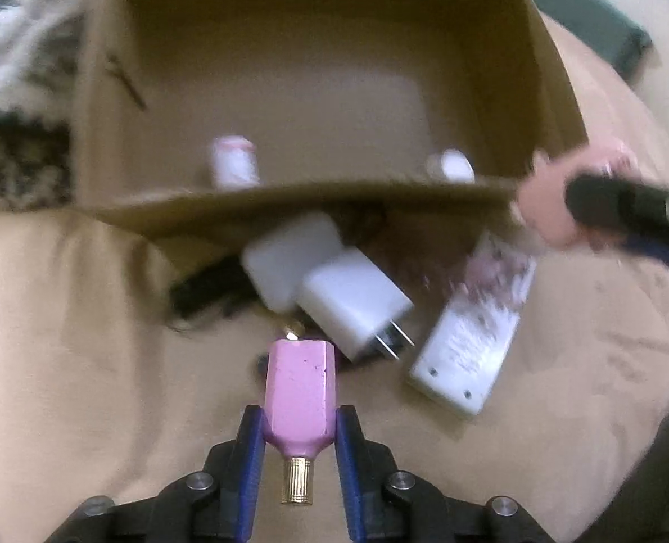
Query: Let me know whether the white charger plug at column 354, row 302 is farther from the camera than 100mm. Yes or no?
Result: yes
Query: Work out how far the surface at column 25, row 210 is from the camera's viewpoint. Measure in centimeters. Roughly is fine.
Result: It's about 20cm away.
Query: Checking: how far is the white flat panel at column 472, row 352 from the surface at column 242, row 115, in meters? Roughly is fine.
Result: Approximately 0.21m.
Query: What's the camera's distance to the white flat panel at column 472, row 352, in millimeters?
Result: The depth is 184mm.
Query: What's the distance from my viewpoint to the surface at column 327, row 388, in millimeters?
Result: About 114mm from the camera.
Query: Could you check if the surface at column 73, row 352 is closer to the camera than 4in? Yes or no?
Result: no
